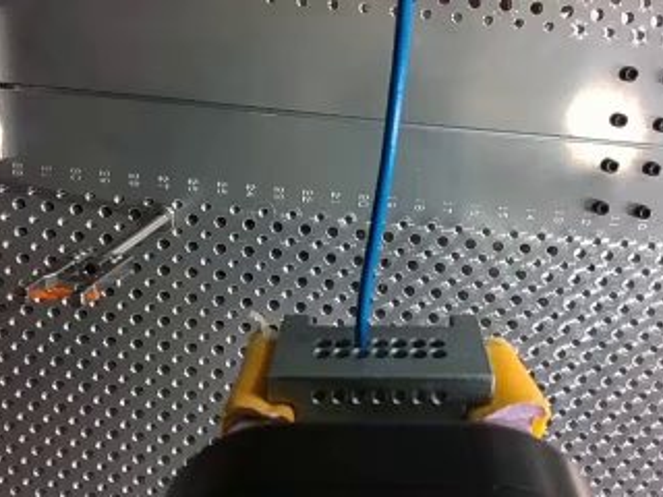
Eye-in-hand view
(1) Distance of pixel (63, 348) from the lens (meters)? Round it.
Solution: 0.48 m.
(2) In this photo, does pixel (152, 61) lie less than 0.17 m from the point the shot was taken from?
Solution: No.
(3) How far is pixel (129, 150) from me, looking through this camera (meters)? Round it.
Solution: 0.44 m.
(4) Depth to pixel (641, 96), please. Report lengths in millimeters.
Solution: 411 mm.
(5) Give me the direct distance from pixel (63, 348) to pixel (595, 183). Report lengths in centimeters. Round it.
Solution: 41 cm.
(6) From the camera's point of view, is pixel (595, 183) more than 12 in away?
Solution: Yes.
